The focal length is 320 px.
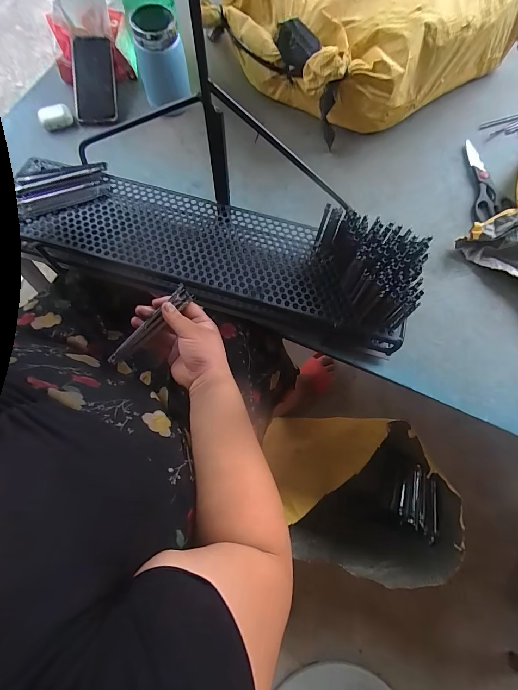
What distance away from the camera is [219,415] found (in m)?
0.38

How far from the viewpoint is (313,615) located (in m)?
0.77

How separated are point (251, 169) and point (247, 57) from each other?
7.82 inches

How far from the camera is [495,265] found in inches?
20.99

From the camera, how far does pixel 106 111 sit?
599 mm

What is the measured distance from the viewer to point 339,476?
64.2 centimetres

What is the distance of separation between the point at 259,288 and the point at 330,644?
86.8cm

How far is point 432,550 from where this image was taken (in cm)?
66.4

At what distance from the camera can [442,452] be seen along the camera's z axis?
0.85 m

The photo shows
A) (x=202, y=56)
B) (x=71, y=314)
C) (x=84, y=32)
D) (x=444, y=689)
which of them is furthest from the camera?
(x=444, y=689)

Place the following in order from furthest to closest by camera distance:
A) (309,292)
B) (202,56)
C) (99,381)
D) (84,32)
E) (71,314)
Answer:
(84,32) > (71,314) > (309,292) > (99,381) > (202,56)

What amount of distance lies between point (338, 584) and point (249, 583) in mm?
694

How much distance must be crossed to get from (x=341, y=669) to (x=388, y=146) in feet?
3.76

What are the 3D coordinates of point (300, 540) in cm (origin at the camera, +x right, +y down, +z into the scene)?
(8.6, 40.9, 66.4)

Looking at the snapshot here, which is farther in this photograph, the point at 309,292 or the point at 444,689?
the point at 444,689

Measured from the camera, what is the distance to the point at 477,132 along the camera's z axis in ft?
2.08

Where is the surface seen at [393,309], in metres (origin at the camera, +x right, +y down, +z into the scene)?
(0.162, -0.043, 0.384)

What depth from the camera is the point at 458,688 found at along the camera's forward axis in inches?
28.84

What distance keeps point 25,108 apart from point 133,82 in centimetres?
20.1

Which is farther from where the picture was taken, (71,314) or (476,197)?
(476,197)

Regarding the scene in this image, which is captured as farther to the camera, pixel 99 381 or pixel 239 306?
pixel 239 306

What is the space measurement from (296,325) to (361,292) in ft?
0.33

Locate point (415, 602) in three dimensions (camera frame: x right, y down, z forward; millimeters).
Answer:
(390, 642, 793)
